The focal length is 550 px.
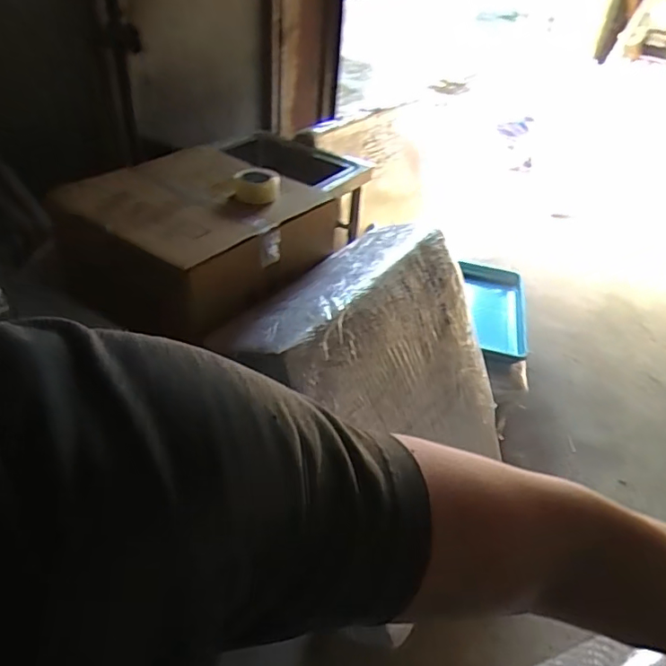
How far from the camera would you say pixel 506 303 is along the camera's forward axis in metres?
2.162

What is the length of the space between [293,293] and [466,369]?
51.9 centimetres

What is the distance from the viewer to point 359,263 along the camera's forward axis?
4.521ft

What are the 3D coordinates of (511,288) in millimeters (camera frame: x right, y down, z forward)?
(748, -186, 2291)

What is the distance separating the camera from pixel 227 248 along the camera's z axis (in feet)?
4.092

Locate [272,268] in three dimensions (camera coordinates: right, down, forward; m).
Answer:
(-0.152, -0.161, 1.371)

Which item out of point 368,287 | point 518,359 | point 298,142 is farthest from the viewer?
point 298,142

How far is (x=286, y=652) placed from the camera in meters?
1.457

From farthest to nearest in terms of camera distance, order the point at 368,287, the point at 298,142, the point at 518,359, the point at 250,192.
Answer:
the point at 298,142 → the point at 518,359 → the point at 250,192 → the point at 368,287

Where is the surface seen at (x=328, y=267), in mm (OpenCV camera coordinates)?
(-10, -164, 1375)

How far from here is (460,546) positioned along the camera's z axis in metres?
0.261

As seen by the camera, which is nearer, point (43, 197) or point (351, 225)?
point (43, 197)

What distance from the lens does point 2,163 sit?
1411 millimetres

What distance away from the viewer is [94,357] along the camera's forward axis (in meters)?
0.185

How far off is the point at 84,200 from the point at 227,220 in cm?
32.8

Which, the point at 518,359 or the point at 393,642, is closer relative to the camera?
the point at 393,642

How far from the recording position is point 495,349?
193.0cm

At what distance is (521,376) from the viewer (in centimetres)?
191.2

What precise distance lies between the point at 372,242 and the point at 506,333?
78.8 cm

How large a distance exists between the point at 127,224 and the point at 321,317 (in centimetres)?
52.0

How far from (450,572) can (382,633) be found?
1.296 metres

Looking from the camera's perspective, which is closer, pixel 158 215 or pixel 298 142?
pixel 158 215

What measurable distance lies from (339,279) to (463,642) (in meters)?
1.047
